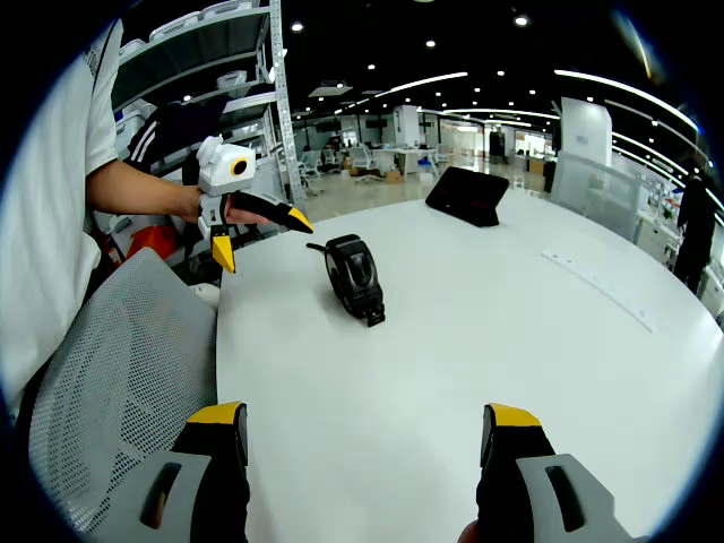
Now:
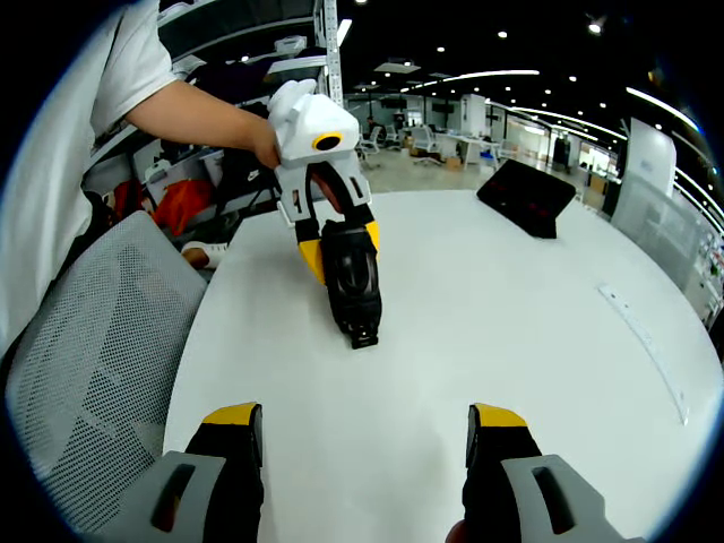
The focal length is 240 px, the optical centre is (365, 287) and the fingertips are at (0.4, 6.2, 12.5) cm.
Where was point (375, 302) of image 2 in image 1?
[378, 289]
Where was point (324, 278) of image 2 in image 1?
[331, 282]
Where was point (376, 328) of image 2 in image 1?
[382, 310]
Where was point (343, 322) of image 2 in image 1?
[357, 310]
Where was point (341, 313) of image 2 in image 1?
[353, 303]
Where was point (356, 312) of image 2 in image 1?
[365, 300]
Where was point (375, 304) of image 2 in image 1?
[378, 291]
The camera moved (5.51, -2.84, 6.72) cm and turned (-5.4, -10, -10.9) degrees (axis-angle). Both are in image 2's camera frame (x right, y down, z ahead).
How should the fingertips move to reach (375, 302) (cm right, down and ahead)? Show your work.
In image 1: (378, 289)
Lens distortion: small
With the camera's turn undone = (378, 289) rotated by (5.4, 10, 10.9) degrees = (422, 273)
Parallax in x = 422 - 375 = 47 px
Pixels from centre = 422 - 365 = 57 px
Depth = (focal length * move right - pixels from centre * move ahead) / parallax = (240 * 5.51 - 57 * 6.72) / 47 = (1322.4 - 383.04) / 47 = 939.36 / 47 = 20.0 cm
Right of the camera = (x - centre x) * depth / focal length = (375 - 365) * 20.0 / 240 = 0.8 cm
Down from the camera = (y - centre y) * depth / focal length = (302 - 287) * 20.0 / 240 = 1.2 cm
From the fingertips = (right, down, depth) - fingertips = (0.8, 1.2, 20.0) - (0.4, 6.2, 12.5) = (0.4, -5.0, 7.5) cm
If I closed now, would that point be between the fingertips? no
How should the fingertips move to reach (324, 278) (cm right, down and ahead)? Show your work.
In image 1: (331, 282)
Lens distortion: small
With the camera's turn undone = (331, 282) rotated by (5.4, 10, 10.9) degrees = (377, 257)
Parallax in x = 377 - 324 = 53 px
Pixels from centre = 377 - 365 = 12 px
Depth = (focal length * move right - pixels from centre * move ahead) / parallax = (240 * 5.51 - 12 * 6.72) / 53 = (1322.4 - 80.64) / 53 = 1241.76 / 53 = 23.4 cm
Right of the camera = (x - centre x) * depth / focal length = (324 - 365) * 23.4 / 240 = -4.0 cm
Down from the camera = (y - centre y) * depth / focal length = (278 - 287) * 23.4 / 240 = -0.9 cm
From the fingertips = (right, down, depth) - fingertips = (-4.0, -0.9, 23.4) - (0.4, 6.2, 12.5) = (-4.4, -7.1, 10.9) cm
If I closed now, would that point be between the fingertips? no
